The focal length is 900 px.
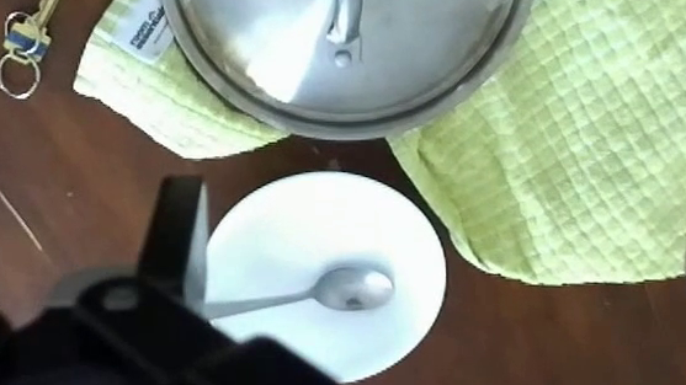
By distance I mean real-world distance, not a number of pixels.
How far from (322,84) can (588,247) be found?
0.173 m

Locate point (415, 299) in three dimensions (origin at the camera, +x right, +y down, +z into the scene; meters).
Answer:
(0.041, 0.061, 0.534)

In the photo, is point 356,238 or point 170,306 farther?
point 356,238

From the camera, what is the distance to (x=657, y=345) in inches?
23.10

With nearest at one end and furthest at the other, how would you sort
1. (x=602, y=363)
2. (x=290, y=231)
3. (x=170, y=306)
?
(x=170, y=306) < (x=290, y=231) < (x=602, y=363)

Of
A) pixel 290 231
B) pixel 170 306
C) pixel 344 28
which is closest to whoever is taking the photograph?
pixel 170 306

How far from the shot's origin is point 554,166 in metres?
0.507

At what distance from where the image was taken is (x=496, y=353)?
1.908ft

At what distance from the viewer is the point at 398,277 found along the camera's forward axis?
1.747ft

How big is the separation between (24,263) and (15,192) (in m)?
0.047

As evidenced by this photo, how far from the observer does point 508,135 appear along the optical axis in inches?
19.81

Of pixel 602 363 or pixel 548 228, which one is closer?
pixel 548 228

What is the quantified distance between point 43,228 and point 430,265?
22.5 cm

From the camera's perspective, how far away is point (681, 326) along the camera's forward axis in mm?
582

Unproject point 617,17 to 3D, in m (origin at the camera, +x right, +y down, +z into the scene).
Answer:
(0.139, -0.090, 0.465)

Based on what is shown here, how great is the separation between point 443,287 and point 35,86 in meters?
0.253

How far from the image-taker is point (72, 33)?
1.552ft

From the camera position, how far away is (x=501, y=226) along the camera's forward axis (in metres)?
0.525

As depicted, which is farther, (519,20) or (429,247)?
(429,247)

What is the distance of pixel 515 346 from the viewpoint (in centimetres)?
58.1

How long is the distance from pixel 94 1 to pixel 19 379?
0.389 m

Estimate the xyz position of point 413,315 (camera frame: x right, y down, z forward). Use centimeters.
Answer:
(4.0, 7.1, 53.8)

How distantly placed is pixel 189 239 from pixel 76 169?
0.397 meters
